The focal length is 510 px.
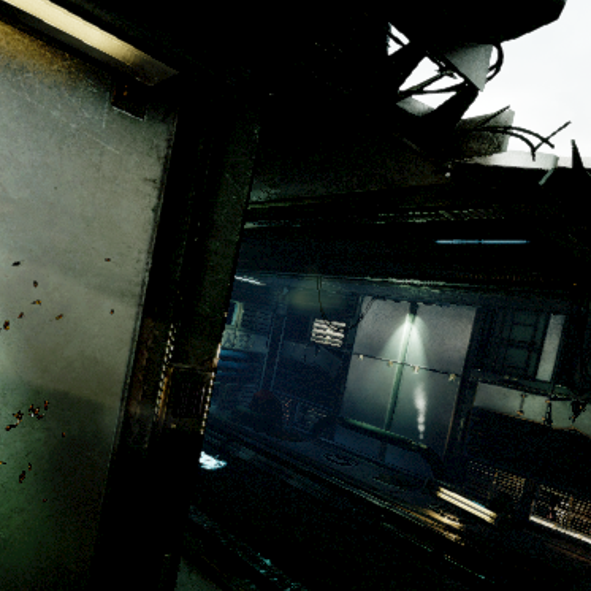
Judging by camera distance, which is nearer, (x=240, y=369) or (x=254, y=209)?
(x=254, y=209)

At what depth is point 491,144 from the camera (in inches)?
153

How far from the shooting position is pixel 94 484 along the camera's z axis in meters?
2.15

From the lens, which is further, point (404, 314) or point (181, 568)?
point (404, 314)

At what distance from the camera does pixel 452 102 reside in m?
3.75

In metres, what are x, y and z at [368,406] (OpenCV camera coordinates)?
(1.99, 3.16, 14.21)

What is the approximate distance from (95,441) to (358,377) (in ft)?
42.3

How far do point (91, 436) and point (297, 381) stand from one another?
14270mm

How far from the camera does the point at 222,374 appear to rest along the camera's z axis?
635 inches

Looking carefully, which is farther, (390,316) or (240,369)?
(240,369)

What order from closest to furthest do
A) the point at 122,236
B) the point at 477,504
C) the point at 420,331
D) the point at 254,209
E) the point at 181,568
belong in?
the point at 122,236 → the point at 181,568 → the point at 254,209 → the point at 477,504 → the point at 420,331

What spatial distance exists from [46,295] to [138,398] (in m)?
0.64

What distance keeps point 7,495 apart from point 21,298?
0.81 meters

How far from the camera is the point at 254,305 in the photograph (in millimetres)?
17008

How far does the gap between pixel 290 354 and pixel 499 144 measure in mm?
13290

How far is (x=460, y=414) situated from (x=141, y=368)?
37.5 feet

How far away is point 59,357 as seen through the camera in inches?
79.3

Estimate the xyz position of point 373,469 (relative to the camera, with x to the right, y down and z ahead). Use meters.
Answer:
(1.89, 4.36, 12.42)

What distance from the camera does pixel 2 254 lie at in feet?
6.05

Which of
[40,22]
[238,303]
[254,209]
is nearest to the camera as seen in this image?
[40,22]

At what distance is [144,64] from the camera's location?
205cm

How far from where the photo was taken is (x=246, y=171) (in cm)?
263

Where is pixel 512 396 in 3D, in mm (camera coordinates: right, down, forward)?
(4771, 2327, 11693)
